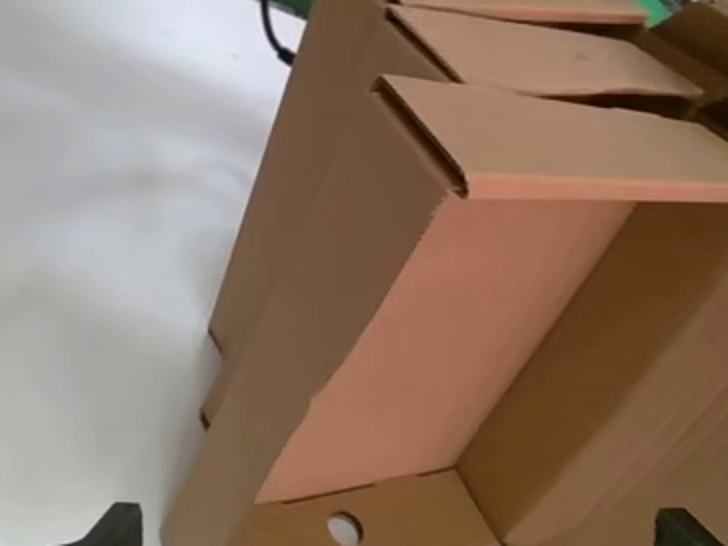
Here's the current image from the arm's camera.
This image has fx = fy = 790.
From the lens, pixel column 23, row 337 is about 406 millimetres away.
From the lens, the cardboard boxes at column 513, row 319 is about 385 millimetres away.
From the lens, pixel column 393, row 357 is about 360 millimetres away.
